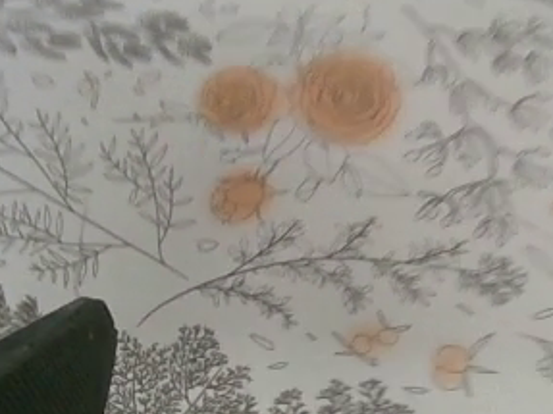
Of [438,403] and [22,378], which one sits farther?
[438,403]

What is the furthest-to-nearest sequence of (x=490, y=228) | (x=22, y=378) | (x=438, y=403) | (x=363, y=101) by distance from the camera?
(x=363, y=101), (x=490, y=228), (x=438, y=403), (x=22, y=378)

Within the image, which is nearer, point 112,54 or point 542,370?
point 542,370

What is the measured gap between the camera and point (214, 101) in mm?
287

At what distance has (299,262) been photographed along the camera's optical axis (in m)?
0.263

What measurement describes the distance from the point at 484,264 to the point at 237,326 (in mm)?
88

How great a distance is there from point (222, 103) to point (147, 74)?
32 mm

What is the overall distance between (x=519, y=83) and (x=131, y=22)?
0.500 feet

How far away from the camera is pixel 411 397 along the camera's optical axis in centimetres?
24.4

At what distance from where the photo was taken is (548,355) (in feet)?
0.809

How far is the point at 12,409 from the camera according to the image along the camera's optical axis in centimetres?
11.0

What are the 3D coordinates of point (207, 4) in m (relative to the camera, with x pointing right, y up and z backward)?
(-0.027, 0.080, -0.303)

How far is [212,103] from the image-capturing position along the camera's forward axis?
0.941ft

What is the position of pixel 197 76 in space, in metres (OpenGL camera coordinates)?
(-0.029, 0.050, -0.291)

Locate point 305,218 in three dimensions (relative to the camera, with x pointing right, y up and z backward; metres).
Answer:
(0.011, -0.004, -0.268)

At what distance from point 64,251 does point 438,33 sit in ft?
0.533

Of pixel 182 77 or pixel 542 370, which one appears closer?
pixel 542 370

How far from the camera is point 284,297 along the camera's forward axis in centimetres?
25.8

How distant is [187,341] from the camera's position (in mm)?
255

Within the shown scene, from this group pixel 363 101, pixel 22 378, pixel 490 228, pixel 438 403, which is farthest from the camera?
pixel 363 101

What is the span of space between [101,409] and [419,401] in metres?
0.128

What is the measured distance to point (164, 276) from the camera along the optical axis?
0.864 ft

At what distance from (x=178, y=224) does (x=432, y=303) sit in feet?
0.305
